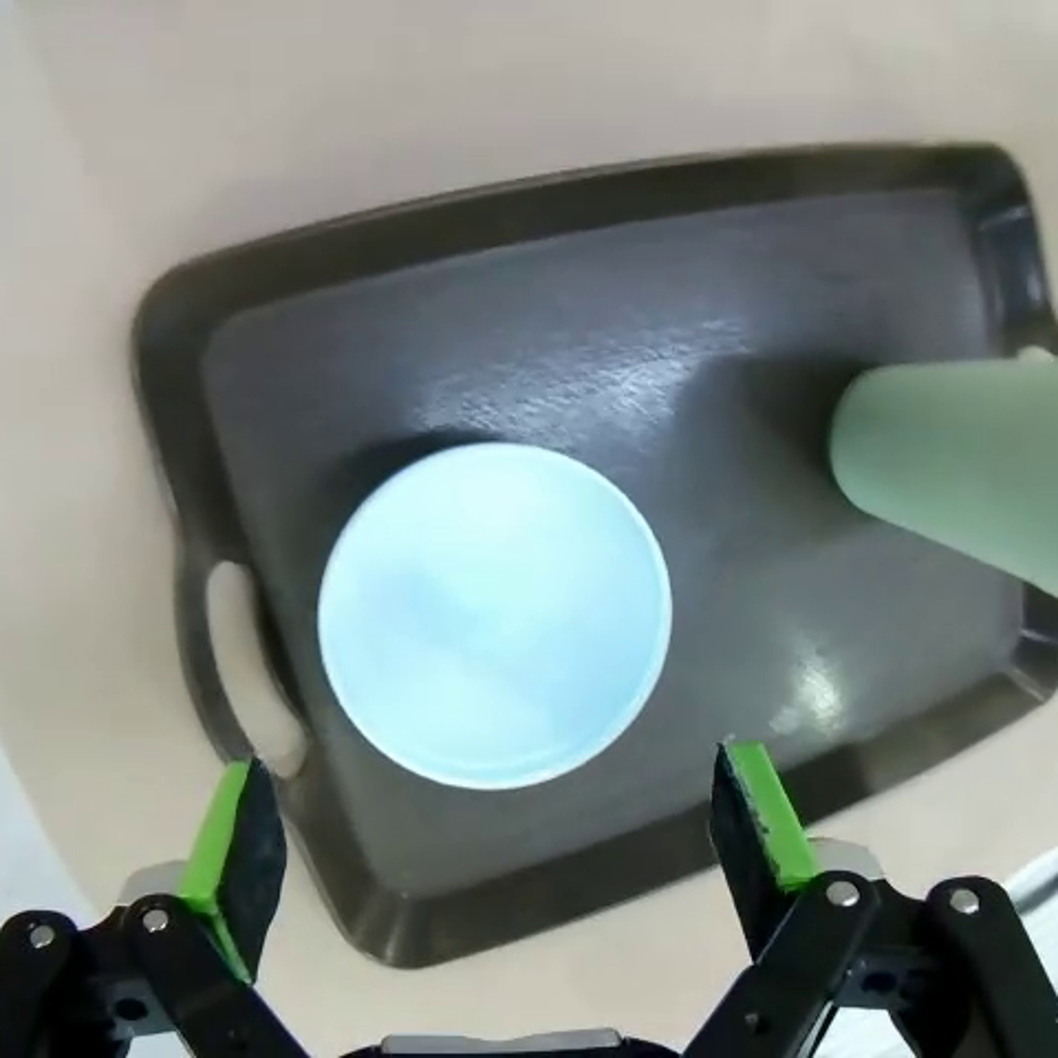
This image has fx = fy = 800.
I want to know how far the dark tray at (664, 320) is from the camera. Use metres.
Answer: About 0.304 m from the camera.
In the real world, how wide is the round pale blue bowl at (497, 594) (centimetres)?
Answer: Probably around 11.5 cm.
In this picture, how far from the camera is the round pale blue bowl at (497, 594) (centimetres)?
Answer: Around 28.1 cm.
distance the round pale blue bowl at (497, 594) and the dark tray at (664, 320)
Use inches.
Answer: They're about 4.9 in apart.
